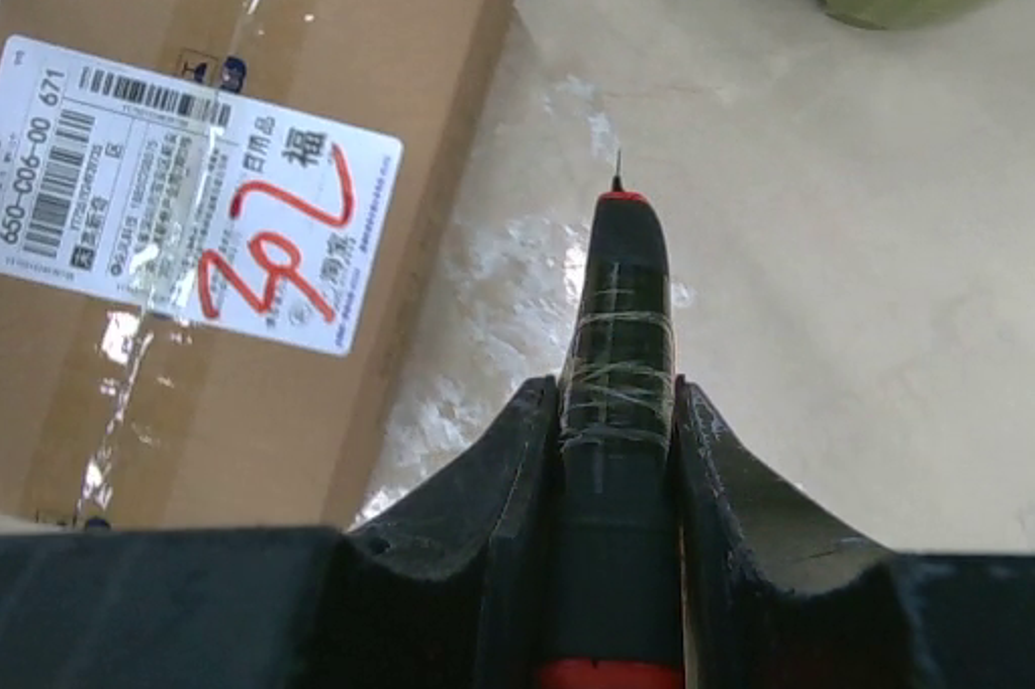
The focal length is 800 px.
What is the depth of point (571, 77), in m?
0.37
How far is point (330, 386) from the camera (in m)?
0.27
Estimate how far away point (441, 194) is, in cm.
29.4
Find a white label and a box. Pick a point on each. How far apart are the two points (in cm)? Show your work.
White label: at (168, 197), depth: about 25.8 cm
Box: at (245, 41), depth: about 26.2 cm
Difference across the image: about 5.7 cm
Depth difference = 26.2 - 25.8 = 0.4 cm
Distance = sqrt(difference across the image^2 + depth difference^2) = sqrt(5.7^2 + 0.4^2) = 5.7 cm
